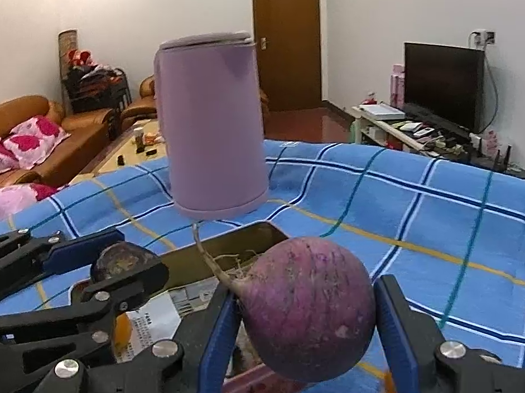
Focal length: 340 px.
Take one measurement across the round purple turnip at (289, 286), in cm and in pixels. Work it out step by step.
Real span: about 4.0 cm
Opposite edges: (242, 314), (350, 252)
Apparent span = sqrt((350 - 242)^2 + (314 - 252)^2) = 125 px
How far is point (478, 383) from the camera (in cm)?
6.0
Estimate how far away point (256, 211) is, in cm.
44.4
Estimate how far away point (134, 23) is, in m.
3.53
